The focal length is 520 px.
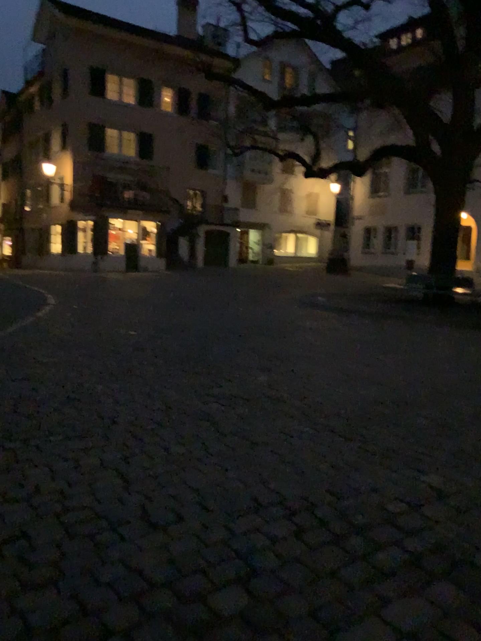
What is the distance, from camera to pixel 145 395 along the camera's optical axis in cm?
447

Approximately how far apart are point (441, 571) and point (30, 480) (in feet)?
6.76

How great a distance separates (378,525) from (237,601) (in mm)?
892

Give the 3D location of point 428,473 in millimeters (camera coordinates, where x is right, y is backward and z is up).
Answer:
(1133, -3146, -959)

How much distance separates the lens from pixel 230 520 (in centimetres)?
249

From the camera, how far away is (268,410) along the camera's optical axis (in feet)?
13.9

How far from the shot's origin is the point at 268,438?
11.9 feet

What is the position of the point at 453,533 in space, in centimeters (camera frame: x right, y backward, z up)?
(101, -248, -104)

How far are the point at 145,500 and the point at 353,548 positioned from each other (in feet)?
3.40

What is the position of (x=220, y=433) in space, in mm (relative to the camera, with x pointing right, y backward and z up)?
(-133, -3672, -839)

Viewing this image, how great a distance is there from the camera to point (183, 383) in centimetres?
491

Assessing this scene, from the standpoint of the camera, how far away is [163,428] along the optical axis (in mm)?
3717

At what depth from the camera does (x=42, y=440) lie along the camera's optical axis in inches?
133

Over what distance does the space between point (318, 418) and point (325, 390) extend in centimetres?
84

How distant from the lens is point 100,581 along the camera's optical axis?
2.01 metres

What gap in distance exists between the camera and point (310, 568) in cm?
217

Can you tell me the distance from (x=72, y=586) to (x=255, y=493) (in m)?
1.08
